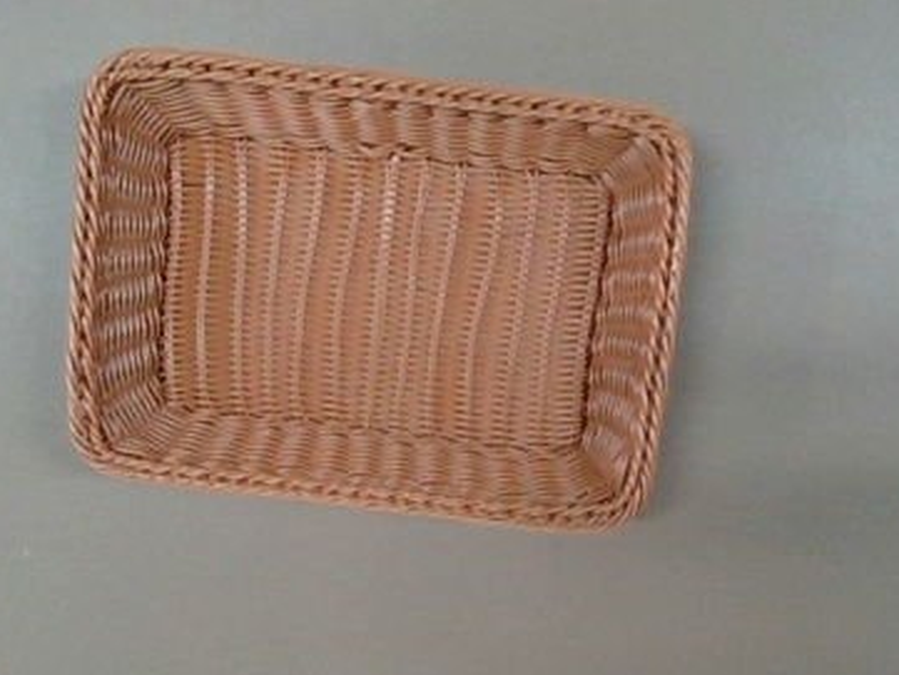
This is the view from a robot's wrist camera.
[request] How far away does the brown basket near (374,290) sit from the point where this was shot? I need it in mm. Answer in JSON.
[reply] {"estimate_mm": 605}
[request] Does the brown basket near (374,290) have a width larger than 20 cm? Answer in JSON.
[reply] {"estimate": true}
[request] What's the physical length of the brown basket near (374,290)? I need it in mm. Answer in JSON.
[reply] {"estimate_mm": 343}
